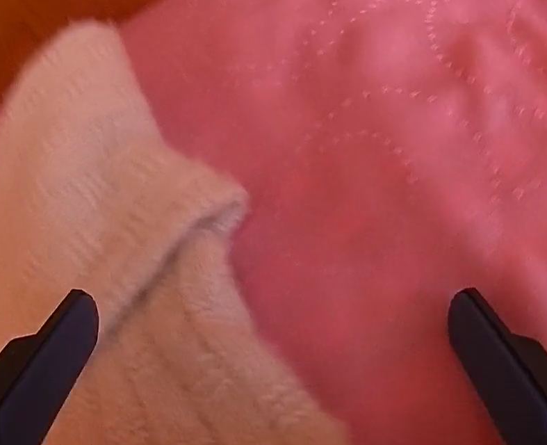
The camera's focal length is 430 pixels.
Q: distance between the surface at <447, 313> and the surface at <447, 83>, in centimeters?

11.1

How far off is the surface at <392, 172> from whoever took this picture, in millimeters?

173

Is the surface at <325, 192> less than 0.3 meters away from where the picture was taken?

Yes.

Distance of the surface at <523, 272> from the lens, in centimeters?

12.7

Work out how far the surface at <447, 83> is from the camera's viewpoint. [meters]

0.185

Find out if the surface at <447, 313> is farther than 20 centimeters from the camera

No.

